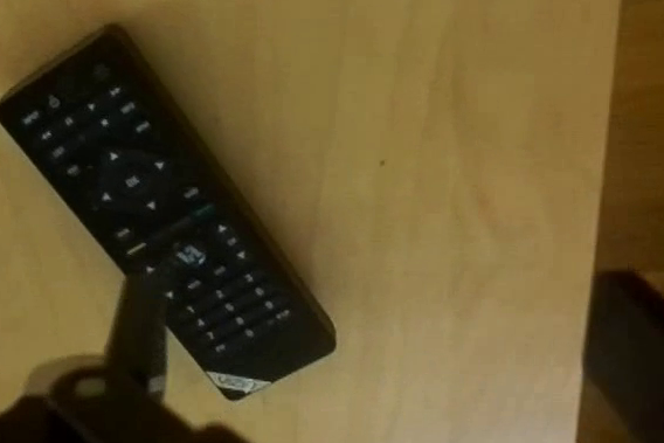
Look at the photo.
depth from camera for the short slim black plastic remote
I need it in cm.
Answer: 31.1
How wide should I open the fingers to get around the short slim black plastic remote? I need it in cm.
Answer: 5.5
